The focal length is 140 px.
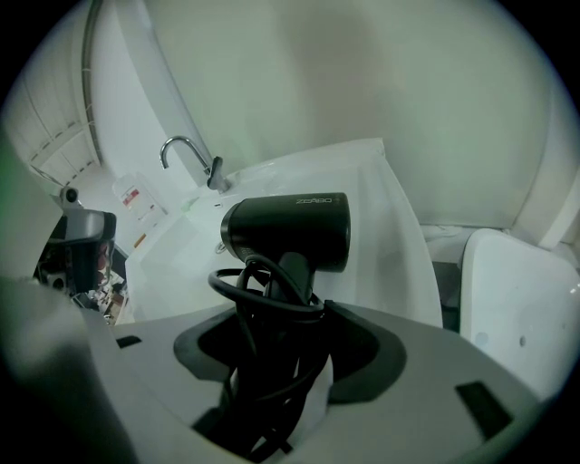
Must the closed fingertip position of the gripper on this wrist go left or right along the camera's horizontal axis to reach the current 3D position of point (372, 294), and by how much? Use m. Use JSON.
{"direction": "right", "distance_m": 0.070}

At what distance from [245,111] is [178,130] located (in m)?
0.348

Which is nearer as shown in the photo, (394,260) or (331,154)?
(394,260)

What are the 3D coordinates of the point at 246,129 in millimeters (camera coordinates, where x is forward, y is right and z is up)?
(444, -173, 399)

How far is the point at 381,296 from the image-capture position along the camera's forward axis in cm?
8.7

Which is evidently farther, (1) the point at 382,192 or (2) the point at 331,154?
(2) the point at 331,154

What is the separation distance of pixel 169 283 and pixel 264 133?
69.5 centimetres

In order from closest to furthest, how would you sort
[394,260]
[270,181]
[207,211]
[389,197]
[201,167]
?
[394,260]
[389,197]
[270,181]
[207,211]
[201,167]

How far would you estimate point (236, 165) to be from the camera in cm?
58.7

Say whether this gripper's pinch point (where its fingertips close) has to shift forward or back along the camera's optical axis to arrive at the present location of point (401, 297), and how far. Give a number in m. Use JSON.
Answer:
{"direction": "back", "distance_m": 0.027}

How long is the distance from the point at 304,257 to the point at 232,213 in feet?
0.242

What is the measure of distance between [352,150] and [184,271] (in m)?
0.685

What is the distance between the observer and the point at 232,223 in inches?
4.46

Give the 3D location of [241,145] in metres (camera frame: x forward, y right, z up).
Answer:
(0.503, -0.207, 0.365)

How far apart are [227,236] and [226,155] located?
0.628 m

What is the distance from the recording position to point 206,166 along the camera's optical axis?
0.386 m

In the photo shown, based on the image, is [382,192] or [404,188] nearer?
[382,192]

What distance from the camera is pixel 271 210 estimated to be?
0.358 ft

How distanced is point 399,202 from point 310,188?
0.182m

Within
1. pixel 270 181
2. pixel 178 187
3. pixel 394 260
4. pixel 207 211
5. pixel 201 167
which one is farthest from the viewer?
pixel 178 187

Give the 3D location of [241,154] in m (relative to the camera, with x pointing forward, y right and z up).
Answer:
(0.534, -0.216, 0.339)

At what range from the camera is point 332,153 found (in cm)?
30.6

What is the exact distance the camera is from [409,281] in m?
0.084

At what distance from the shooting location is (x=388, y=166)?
216 mm

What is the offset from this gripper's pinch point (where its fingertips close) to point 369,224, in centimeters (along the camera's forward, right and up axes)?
(4.3, 10.0, 6.2)

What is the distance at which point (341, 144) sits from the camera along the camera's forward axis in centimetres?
28.9

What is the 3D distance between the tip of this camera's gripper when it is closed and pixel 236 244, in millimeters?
60
